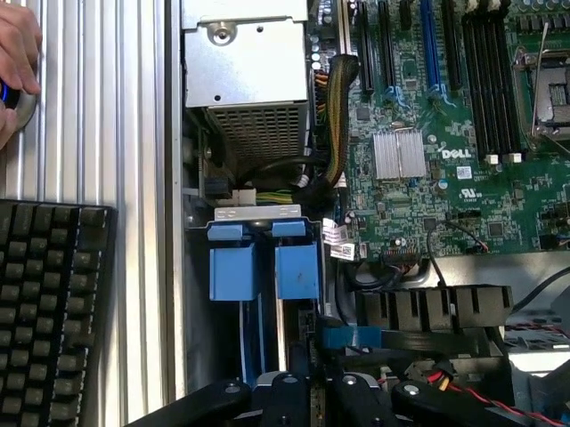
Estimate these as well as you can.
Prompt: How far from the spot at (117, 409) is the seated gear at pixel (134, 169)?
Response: no seated gear in view

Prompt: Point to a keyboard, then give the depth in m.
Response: (49, 311), 0.30 m

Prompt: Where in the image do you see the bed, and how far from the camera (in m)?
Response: no bed visible

